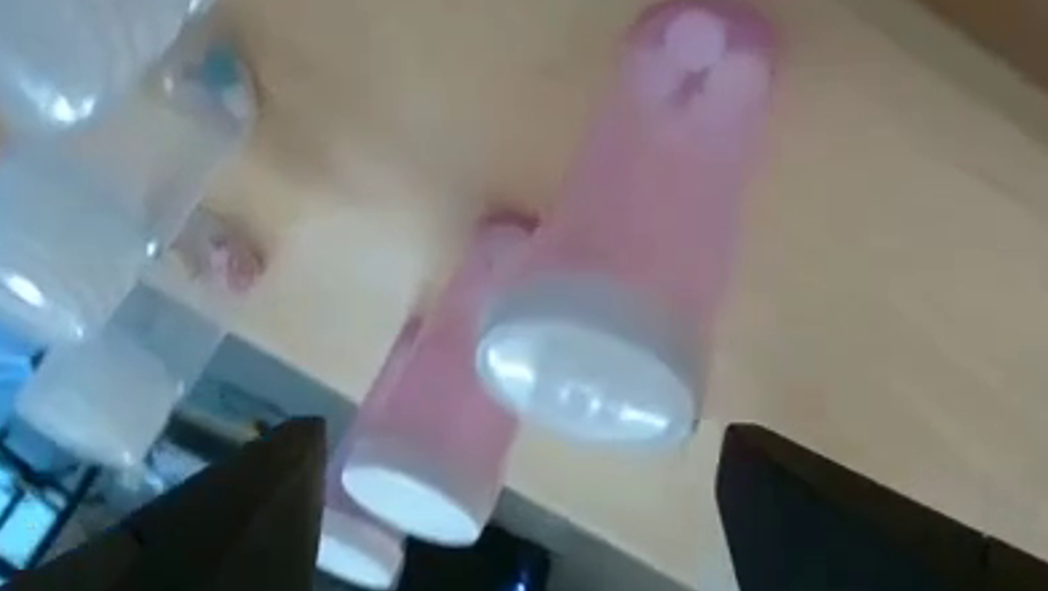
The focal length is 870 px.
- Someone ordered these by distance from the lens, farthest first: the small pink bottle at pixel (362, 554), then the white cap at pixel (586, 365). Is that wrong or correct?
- Correct
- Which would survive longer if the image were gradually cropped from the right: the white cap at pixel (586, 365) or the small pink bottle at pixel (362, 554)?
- The small pink bottle
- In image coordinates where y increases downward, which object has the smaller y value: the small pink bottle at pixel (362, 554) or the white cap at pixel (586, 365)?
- The white cap
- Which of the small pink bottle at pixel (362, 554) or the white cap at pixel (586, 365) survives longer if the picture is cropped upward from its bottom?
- The white cap
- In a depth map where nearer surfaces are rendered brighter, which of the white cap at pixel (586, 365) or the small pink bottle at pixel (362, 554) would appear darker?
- The small pink bottle
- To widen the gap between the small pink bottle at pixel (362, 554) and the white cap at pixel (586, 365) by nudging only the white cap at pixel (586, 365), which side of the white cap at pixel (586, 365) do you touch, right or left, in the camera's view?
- Left
